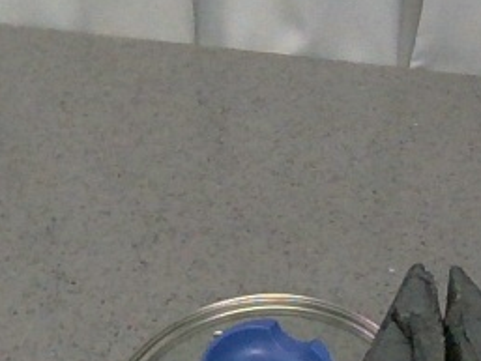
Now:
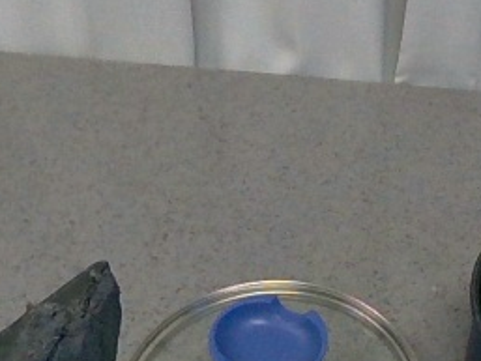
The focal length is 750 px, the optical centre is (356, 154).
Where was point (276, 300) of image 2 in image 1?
[276, 324]
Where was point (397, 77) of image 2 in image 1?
[413, 61]
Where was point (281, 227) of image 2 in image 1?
[284, 229]
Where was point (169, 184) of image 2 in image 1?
[162, 177]
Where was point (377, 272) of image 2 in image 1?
[389, 284]
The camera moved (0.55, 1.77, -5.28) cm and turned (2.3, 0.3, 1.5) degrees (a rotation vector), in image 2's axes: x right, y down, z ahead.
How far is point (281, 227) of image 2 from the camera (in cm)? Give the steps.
In image 1: (284, 229)
Lens distortion: small
Without the rotation = (284, 229) rotated by (-2.3, -0.3, -1.5) degrees = (282, 262)
Shift in y = 262 - 227 = 35 px
Pixels from centre = 262 - 154 = 108 px
Depth = (focal length · move down - pixels from centre · move ahead) / shift = (750 · 1.77 - 108 · (-5.28)) / 35 = (1327.5 - (-570.24)) / 35 = 1897.74 / 35 = 54.2 cm
